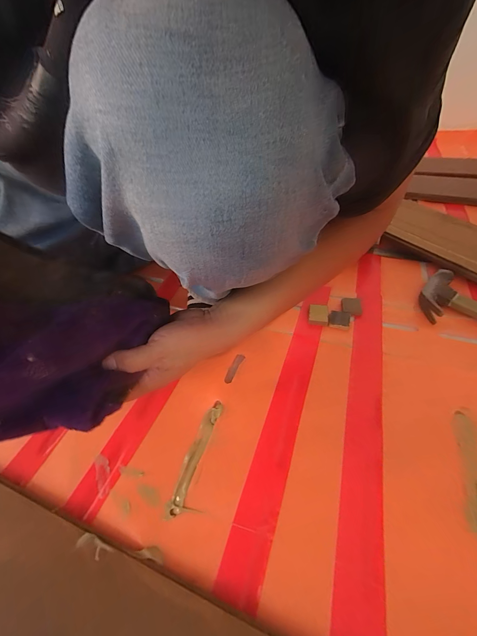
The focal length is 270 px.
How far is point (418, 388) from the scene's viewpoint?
0.43m

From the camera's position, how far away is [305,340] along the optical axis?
0.46m

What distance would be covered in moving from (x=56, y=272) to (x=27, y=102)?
17.4cm

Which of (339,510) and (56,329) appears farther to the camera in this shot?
(339,510)

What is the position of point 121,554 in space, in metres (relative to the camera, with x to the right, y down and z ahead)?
(-0.114, 0.229, 0.265)

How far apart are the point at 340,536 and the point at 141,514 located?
210mm

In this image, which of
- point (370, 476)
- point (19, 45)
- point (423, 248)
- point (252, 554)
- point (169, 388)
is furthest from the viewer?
point (423, 248)

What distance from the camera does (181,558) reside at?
270mm

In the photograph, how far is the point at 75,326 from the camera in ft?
0.79

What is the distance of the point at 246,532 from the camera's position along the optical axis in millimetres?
283

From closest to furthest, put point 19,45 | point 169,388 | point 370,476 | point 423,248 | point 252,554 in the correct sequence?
1. point 19,45
2. point 252,554
3. point 370,476
4. point 169,388
5. point 423,248

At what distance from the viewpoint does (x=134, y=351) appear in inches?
11.06

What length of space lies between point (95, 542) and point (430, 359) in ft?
1.63

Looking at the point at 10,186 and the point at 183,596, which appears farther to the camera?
the point at 10,186

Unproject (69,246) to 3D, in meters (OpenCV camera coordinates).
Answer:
(-0.264, -0.112, 0.428)

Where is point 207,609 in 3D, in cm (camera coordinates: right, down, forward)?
(-2.6, 24.9, 23.3)

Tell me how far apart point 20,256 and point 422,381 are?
558 millimetres

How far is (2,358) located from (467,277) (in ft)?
2.30

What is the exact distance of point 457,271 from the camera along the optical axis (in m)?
0.52

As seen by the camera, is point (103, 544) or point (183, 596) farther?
point (103, 544)

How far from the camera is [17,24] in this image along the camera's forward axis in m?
0.14

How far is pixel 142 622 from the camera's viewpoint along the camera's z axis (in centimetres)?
22.7

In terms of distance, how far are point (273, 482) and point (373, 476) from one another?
0.11m
